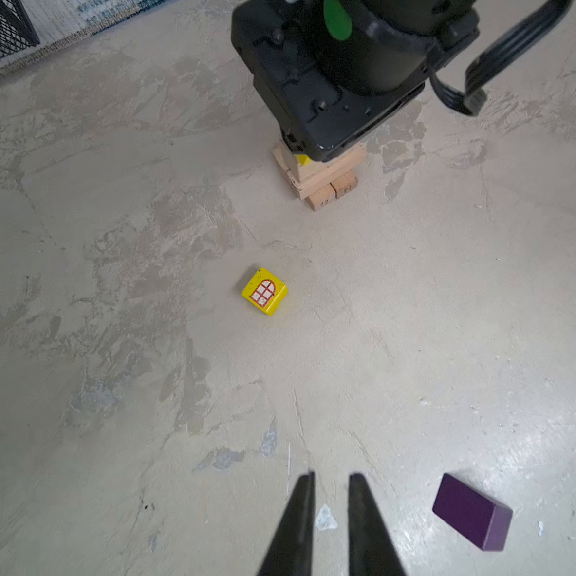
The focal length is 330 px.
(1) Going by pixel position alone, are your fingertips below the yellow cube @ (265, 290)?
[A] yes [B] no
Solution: [A]
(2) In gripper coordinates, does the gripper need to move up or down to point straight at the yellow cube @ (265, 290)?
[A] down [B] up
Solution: [A]
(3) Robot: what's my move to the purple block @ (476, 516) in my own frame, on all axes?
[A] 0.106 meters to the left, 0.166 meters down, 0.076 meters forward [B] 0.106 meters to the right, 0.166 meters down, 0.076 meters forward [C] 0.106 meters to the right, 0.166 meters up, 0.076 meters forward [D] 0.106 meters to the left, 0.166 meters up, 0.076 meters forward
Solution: [B]
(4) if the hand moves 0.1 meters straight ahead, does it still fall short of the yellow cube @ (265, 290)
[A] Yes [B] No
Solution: [A]
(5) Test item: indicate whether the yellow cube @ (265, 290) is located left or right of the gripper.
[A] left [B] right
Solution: [A]
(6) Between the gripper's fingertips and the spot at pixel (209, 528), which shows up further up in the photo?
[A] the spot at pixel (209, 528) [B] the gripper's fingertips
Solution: [B]
